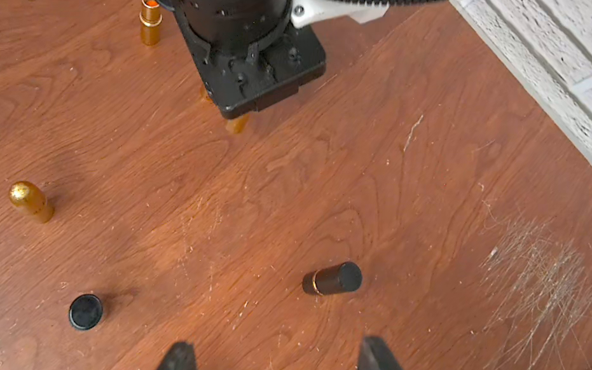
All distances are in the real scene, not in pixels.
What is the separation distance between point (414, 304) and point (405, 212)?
0.083 metres

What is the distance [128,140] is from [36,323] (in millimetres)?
146

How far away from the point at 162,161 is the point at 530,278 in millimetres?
397

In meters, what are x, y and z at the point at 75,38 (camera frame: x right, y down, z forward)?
(-0.204, -0.127, 0.377)

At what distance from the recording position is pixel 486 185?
1.610 ft

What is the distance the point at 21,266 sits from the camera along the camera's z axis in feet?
1.086

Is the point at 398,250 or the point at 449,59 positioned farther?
the point at 449,59

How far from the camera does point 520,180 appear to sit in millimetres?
507

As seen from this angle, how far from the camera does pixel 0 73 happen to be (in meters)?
0.351

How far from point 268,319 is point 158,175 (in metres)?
0.150

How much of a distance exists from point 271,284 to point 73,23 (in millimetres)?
288

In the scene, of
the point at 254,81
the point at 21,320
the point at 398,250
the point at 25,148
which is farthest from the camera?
the point at 398,250

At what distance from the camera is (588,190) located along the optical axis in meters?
0.537

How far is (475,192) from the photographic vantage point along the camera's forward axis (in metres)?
0.482

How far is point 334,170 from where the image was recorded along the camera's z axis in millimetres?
433

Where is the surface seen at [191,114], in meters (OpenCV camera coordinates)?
(-0.100, -0.064, 0.398)

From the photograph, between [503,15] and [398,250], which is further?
[503,15]

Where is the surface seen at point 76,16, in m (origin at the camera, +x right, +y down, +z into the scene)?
(-0.207, -0.148, 0.381)

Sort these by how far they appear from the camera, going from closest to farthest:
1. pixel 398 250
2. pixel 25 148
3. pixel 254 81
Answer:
pixel 254 81, pixel 25 148, pixel 398 250

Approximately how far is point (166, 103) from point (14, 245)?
160 mm

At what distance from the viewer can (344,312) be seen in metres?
0.407

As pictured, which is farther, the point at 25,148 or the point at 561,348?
the point at 561,348

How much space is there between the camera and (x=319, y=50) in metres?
0.234
